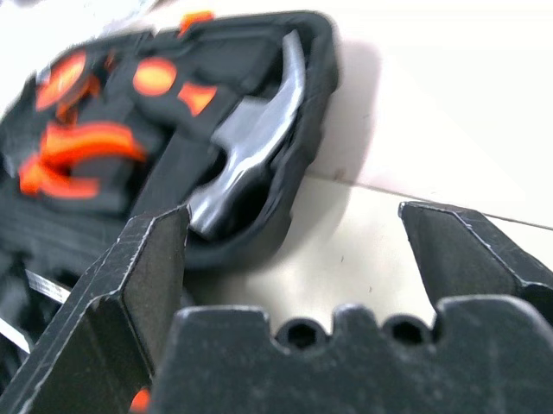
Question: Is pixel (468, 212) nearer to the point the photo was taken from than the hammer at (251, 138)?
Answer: Yes.

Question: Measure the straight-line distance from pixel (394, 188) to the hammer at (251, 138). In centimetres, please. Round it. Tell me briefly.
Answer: The 3D distance between pixel (394, 188) and the hammer at (251, 138) comes to 7 centimetres.

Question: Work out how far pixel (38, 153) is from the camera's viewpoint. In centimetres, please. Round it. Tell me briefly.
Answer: Pixel (38, 153) appears at a camera distance of 21 centimetres.

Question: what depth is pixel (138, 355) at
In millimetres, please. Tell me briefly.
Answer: The range from the camera to pixel (138, 355) is 64 millimetres.

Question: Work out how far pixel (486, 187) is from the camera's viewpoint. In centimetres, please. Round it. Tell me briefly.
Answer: Measured from the camera, pixel (486, 187) is 13 centimetres away.

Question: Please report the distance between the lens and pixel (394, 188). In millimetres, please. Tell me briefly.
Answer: The estimated depth of pixel (394, 188) from the camera is 147 millimetres.

